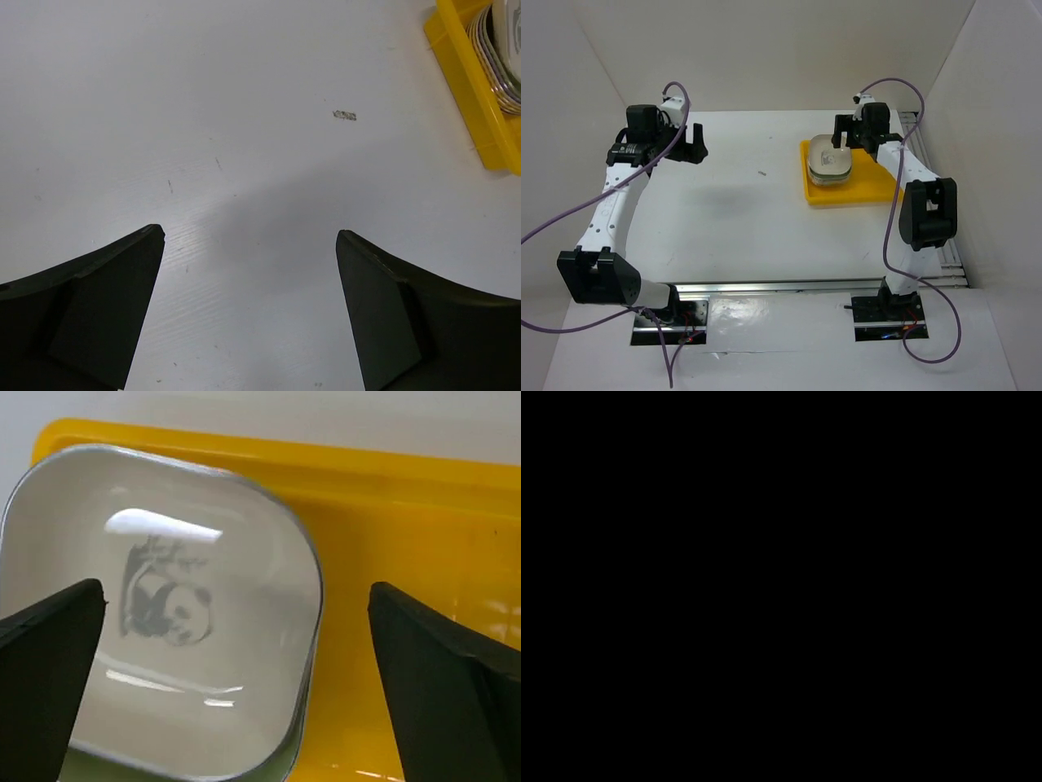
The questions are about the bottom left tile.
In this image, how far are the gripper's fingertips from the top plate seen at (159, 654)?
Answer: 4.9 inches.
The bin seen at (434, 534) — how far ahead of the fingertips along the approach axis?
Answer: 3.6 inches.
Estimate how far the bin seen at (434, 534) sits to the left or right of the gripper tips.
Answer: 4.3 inches right.
